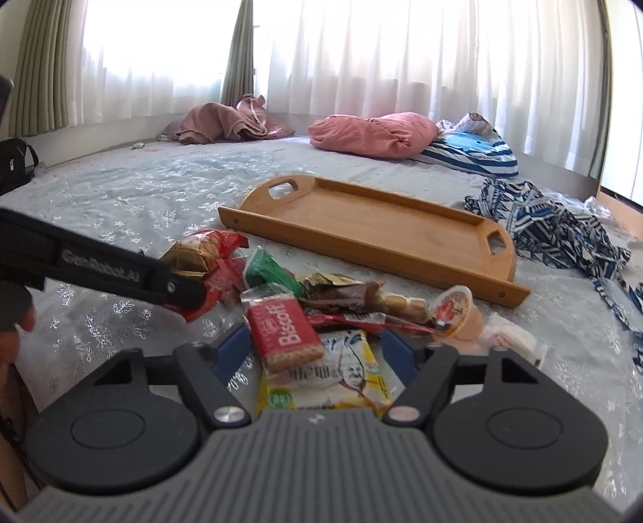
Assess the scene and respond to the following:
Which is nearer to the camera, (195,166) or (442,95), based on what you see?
(195,166)

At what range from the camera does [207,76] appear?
149.5 centimetres

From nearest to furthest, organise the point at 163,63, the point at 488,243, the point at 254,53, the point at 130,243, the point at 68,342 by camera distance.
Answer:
the point at 68,342 < the point at 130,243 < the point at 488,243 < the point at 163,63 < the point at 254,53

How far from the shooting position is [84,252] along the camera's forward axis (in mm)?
103

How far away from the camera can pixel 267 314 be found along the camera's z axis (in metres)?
0.184

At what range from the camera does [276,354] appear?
0.156m

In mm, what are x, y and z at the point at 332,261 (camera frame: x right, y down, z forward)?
(15, 5, 322)

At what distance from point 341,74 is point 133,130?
120.8 centimetres

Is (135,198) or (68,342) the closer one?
(68,342)

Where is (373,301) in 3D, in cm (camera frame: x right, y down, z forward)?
(3.9, 3.2, 21.2)

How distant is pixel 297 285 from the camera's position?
0.239 m

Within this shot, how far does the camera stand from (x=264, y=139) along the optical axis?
1414 mm

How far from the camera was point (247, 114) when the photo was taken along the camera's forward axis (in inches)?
57.90

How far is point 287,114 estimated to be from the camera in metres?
1.763

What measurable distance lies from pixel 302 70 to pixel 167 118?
34.26 inches

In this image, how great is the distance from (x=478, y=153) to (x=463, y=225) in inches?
36.11

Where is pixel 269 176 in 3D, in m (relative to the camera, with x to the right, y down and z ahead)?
(-0.102, -0.163, 0.594)

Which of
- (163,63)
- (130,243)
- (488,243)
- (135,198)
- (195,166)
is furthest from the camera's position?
(163,63)

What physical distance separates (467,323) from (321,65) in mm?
1824

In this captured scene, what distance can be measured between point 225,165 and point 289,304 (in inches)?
23.67

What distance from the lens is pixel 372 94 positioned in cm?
154.1

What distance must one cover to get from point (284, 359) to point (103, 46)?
1.505 metres

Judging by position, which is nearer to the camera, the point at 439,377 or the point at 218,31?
the point at 439,377
